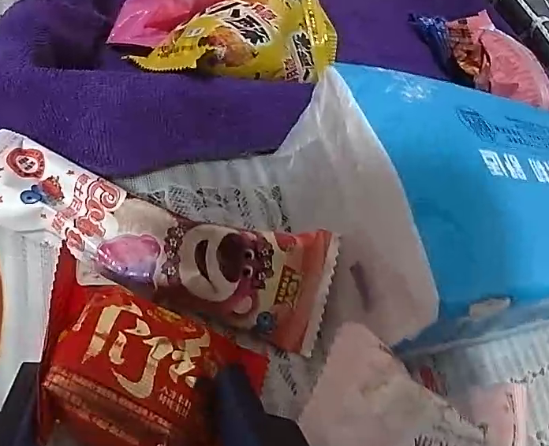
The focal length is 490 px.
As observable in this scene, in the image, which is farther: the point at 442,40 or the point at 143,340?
the point at 442,40

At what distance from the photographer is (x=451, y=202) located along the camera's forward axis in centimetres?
12.5

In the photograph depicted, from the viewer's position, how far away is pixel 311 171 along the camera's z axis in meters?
0.16

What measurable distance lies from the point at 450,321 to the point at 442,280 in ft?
0.04

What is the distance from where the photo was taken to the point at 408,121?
13.6cm

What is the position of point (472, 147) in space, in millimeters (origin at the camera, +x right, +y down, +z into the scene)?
(63, -23, 141)

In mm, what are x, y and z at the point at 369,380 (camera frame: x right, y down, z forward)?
(24, 37, 111)

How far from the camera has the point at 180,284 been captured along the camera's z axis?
0.13 metres

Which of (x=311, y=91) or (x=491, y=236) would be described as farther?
(x=311, y=91)

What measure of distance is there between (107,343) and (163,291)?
30mm

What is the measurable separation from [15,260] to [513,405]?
15.2cm

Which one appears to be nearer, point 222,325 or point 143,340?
point 143,340

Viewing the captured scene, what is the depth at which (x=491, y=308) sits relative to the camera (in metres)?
0.12

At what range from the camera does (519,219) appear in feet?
0.44

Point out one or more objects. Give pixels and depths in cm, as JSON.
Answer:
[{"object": "red snack packet", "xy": [131, 377], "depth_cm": 10.2}, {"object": "purple towel", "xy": [76, 101], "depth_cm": 13.5}, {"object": "long bear-print packet", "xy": [219, 266], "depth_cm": 13.3}]

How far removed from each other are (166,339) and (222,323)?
0.03 meters

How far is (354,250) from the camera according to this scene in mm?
140

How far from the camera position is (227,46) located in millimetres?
141
